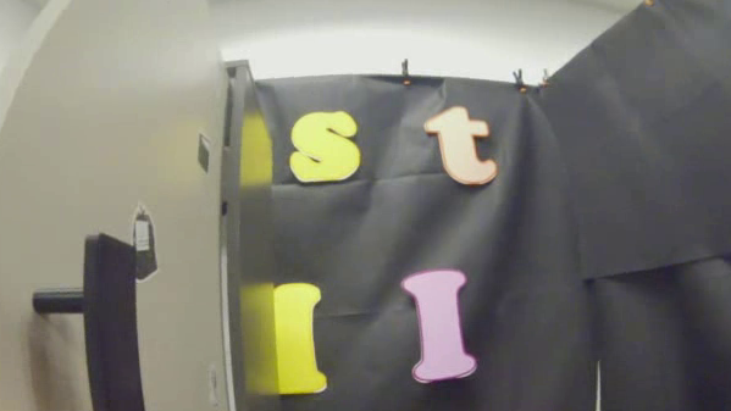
The additional distance from the camera to the spot at x=226, y=5, beyond the spot at x=536, y=253, is 67 cm.
The spot at x=487, y=195 has a depth from the camera of 98 cm.
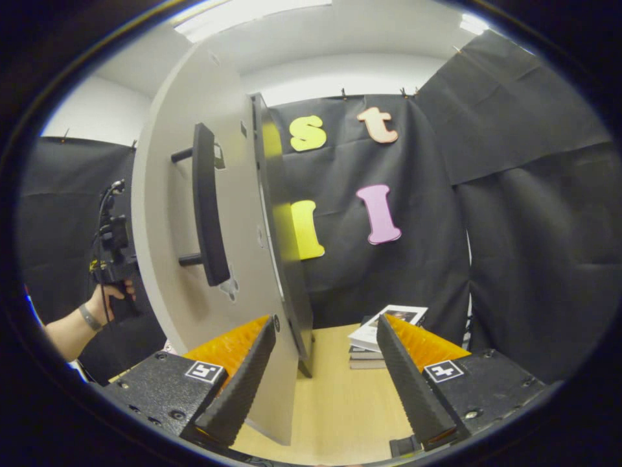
The spot at x=324, y=199 has a depth from the camera of 102 cm.
